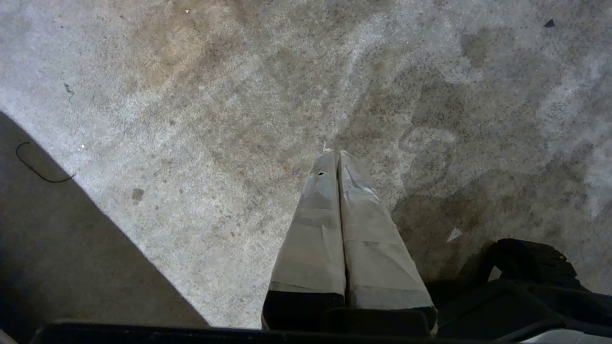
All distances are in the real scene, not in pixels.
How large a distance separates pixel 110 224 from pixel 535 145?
70.4cm

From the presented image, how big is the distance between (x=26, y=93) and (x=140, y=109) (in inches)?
7.04

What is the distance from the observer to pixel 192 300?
558 mm

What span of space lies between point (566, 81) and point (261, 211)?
0.502m

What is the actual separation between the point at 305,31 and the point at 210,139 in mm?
217

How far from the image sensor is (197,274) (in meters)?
0.545

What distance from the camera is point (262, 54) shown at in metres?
0.454

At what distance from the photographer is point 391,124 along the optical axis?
0.473 meters

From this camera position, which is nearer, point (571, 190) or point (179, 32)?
point (179, 32)

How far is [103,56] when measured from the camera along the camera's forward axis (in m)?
0.460

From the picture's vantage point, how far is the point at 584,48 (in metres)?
0.439

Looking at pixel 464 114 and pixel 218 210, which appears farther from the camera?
pixel 218 210

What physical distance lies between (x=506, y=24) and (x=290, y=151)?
0.361 meters

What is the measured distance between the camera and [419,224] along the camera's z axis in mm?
511

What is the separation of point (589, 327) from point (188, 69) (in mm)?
552

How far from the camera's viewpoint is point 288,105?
0.470 meters

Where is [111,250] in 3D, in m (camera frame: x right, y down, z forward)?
(-0.340, 0.126, 0.538)

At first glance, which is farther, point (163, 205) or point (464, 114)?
point (163, 205)

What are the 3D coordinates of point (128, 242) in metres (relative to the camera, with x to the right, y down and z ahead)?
(-0.307, 0.111, 0.533)

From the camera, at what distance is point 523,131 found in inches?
18.48

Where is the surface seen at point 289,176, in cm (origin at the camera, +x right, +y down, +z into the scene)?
(-2.5, -0.3, 49.7)
